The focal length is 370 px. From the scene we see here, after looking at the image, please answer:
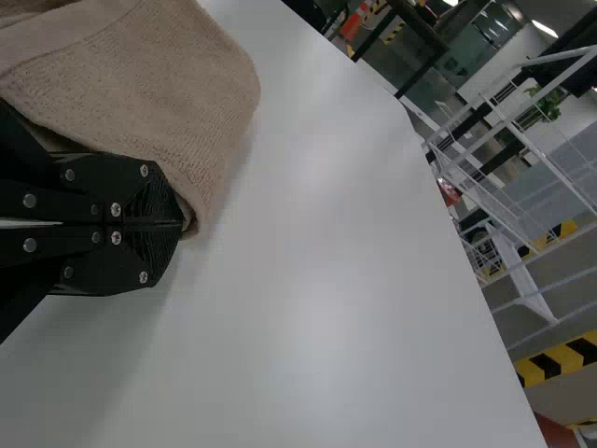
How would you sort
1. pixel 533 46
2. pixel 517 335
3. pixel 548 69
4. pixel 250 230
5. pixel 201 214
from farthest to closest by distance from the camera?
pixel 533 46 > pixel 517 335 > pixel 548 69 > pixel 250 230 > pixel 201 214

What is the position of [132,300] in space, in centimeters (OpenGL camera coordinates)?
(-8.1, -3.7, -17.4)

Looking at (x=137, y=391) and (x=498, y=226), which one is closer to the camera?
(x=137, y=391)

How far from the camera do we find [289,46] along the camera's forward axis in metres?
0.591

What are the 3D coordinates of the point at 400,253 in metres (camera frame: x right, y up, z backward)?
(0.100, -0.033, -0.378)

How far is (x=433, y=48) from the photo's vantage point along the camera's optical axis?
1.797 metres

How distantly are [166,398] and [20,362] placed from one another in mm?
56

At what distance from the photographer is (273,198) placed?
30.0 centimetres

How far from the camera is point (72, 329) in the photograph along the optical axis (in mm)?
151

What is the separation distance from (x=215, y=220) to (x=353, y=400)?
14.2 cm

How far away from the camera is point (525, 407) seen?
340 millimetres

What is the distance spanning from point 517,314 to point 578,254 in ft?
1.467

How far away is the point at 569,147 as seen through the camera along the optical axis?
2201 millimetres

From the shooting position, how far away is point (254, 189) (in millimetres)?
291

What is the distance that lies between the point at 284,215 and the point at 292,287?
6.8 centimetres

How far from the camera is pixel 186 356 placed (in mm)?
173

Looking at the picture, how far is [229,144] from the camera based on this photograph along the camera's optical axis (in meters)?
0.268

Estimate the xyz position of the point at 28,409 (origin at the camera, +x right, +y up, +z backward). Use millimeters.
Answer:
(-96, -66, -128)

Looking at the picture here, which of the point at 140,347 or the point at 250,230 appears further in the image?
the point at 250,230

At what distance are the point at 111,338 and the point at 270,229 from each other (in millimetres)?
137

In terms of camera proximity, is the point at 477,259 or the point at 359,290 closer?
the point at 359,290

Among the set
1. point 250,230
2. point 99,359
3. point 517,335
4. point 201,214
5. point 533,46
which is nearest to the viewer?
point 99,359

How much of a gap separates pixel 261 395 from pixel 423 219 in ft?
1.156
